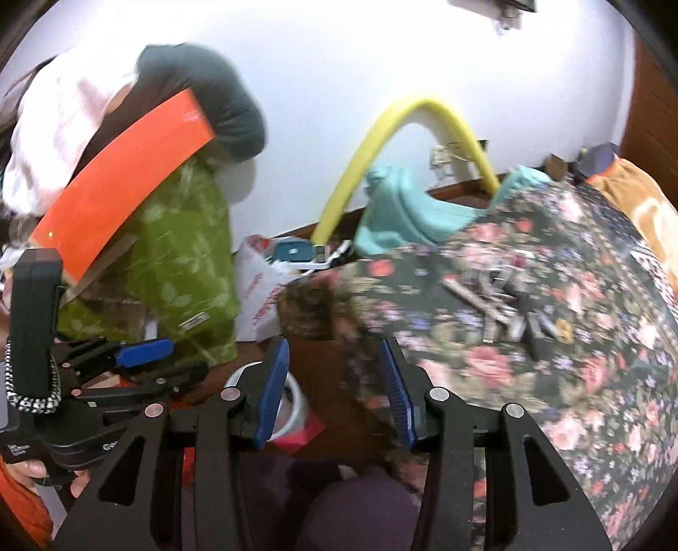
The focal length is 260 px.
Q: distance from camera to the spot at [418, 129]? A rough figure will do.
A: Measured from the camera, the spot at [418, 129] is 77 centimeters away.
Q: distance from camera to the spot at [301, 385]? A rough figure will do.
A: Measured from the camera, the spot at [301, 385] is 72 centimeters away.
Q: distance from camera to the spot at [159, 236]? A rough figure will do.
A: Measured from the camera, the spot at [159, 236] is 31 centimeters away.
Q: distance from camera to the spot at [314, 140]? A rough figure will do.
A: Measured from the camera, the spot at [314, 140] is 72 centimeters away.
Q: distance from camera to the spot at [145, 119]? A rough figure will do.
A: Measured from the camera, the spot at [145, 119] is 21 centimeters away.
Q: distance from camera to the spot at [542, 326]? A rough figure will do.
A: Measured from the camera, the spot at [542, 326] is 23 centimeters away.
